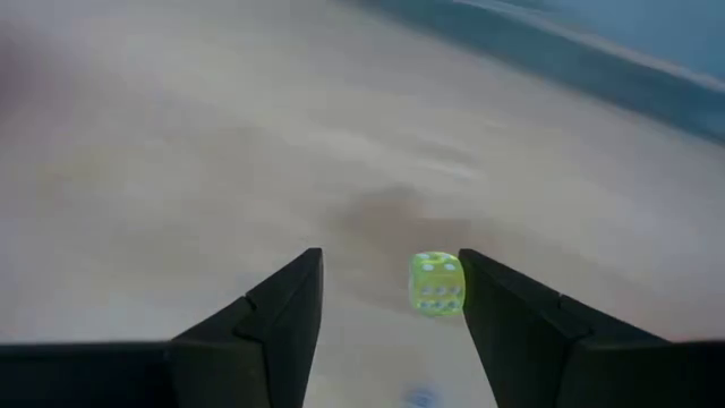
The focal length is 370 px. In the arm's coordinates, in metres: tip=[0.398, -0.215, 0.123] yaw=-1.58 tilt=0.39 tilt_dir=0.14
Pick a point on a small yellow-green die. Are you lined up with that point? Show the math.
Small yellow-green die: pixel (436, 282)
Spot straight below the gripper: (389, 236)
Offset right in the picture ≈ 0.011 m
Offset up in the picture ≈ -0.005 m
Picture right, in the arm's axes = (cos(yaw), sin(yaw)) = (cos(-1.58), sin(-1.58)) = (-0.009, -1.000)
Picture up, in the arm's axes = (-sin(yaw), cos(yaw)) = (1.000, -0.009)
Move = offset right × picture right + offset up × picture up = 0.011 × (-0.009, -1.000) + (-0.005) × (1.000, -0.009) = (-0.005, -0.011) m
Target = tip + move = (0.398, -0.215) + (-0.005, -0.011) = (0.393, -0.226) m
Length of the move = √((-0.005)² + (-0.011)²) = 0.012 m
Lined up (within 0.02 m)? 0.012 < 0.02, so yes
